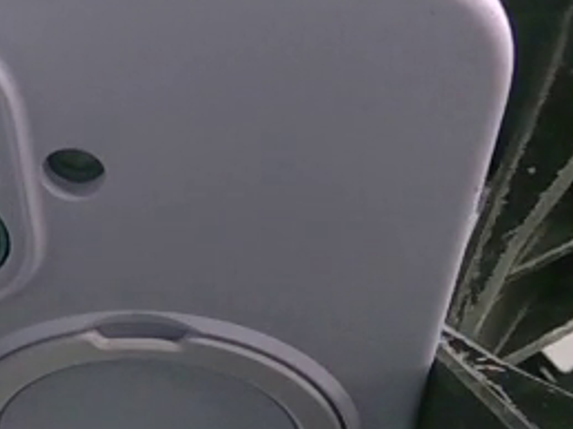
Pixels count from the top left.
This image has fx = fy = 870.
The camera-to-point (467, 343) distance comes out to 122 millimeters.
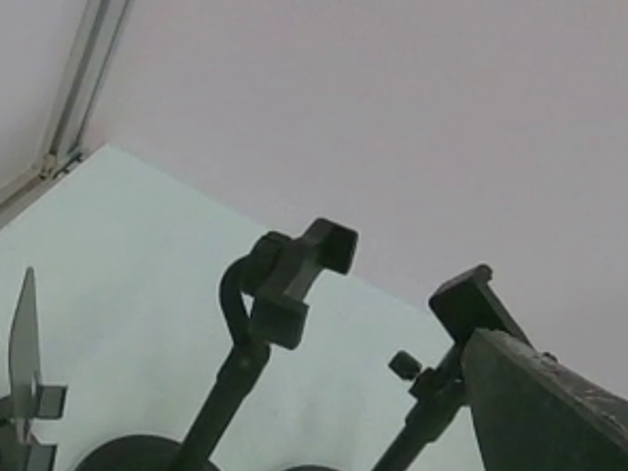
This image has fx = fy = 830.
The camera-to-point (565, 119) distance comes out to 717 millimeters.
